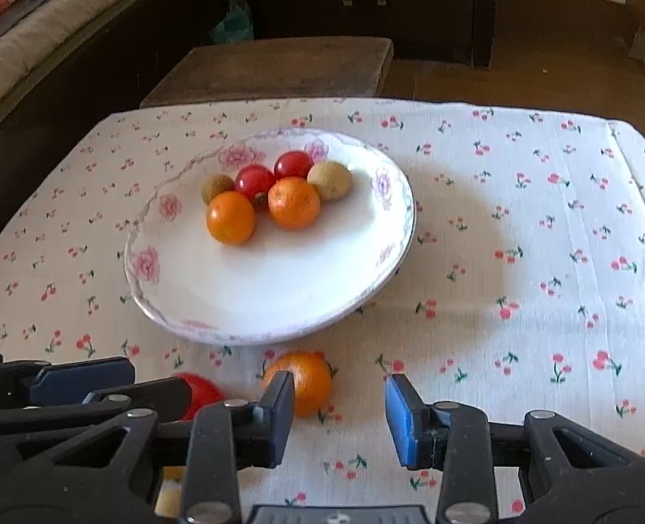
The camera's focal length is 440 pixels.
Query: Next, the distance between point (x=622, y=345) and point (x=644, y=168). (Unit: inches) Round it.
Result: About 7 inches.
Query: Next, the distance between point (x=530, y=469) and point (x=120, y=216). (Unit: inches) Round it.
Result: About 14 inches.
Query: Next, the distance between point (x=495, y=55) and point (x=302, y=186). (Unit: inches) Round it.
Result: About 36 inches.
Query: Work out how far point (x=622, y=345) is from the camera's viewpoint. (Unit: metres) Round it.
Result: About 0.21 metres.
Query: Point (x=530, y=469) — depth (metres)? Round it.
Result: About 0.07 metres.
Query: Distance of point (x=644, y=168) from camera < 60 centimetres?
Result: Yes.
